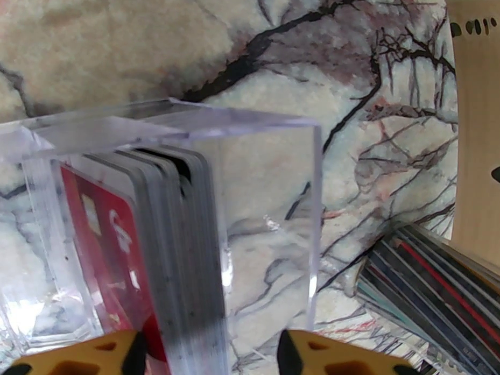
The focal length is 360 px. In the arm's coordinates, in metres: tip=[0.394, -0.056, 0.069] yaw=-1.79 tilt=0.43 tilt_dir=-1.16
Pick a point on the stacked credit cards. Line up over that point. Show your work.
Stacked credit cards: pixel (184, 248)
Where the gripper would land: (224, 318)
Gap right in the picture ≈ -0.010 m
Gap up in the picture ≈ 0.025 m
Picture right, in the arm's axes = (cos(yaw), sin(yaw)) = (cos(-1.79), sin(-1.79)) = (-0.217, -0.976)
Picture up, in the arm's axes = (-sin(yaw), cos(yaw)) = (0.976, -0.217)
Move = gap right × picture right + gap up × picture up = -0.010 × (-0.217, -0.976) + 0.025 × (0.976, -0.217) = (0.027, 0.004) m
Goal = tip + move = (0.394, -0.056) + (0.027, 0.004) = (0.421, -0.052) m
Distance to move = √(0.027² + 0.004²) = 0.027 m
Lined up to begin with (within 0.02 m)? 0.027 ≥ 0.02, so no
